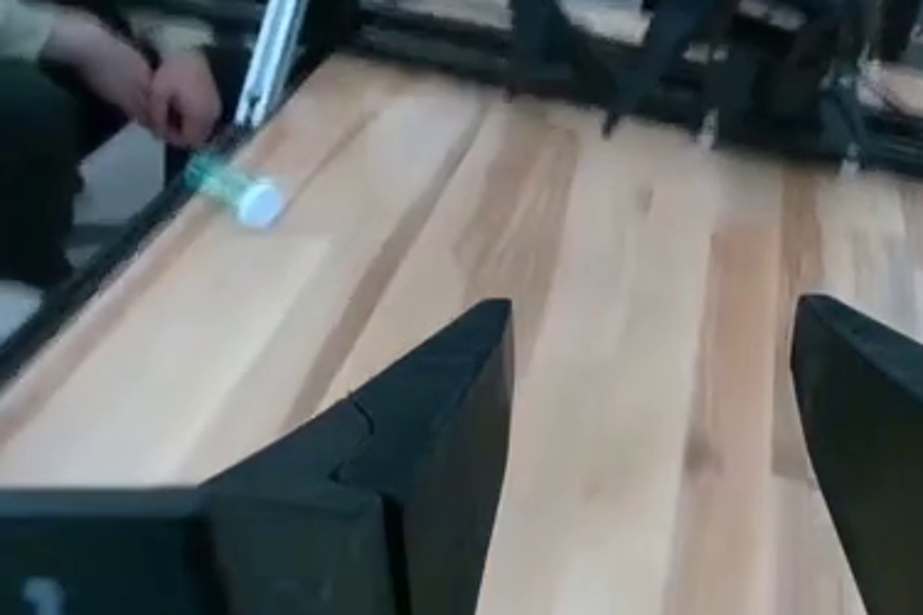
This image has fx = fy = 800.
- Need to know: does aligning with the white cap seen at (x=262, y=202) require a leftward move of the jaws?
- Yes.
- What is the depth gap between the gripper fingertips and the white cap seen at (x=262, y=202), along the approach direction only? Report lengths in centimetres. Round it. Use a full sentence.
- The approach depth from the fingertips to the white cap seen at (x=262, y=202) is about 36 centimetres.
